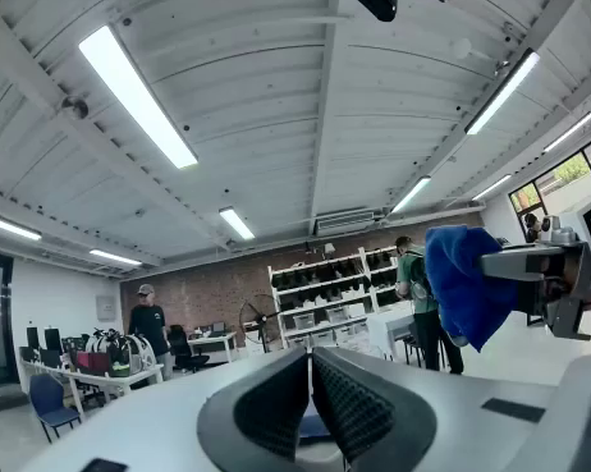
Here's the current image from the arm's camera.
* **nearer of the point at (376,206) and the point at (320,188):** point at (320,188)
* **nearer of the point at (220,104) and the point at (375,134):** point at (220,104)
* **nearer of the point at (246,264) and the point at (422,339):** point at (422,339)
* **3D dist the point at (376,206) to the point at (422,339) (cm):** 322
* **the point at (393,230) depth from viewpoint (cm):** 474
* **Euclidean distance the point at (246,264) to the point at (393,230) (cm):** 388
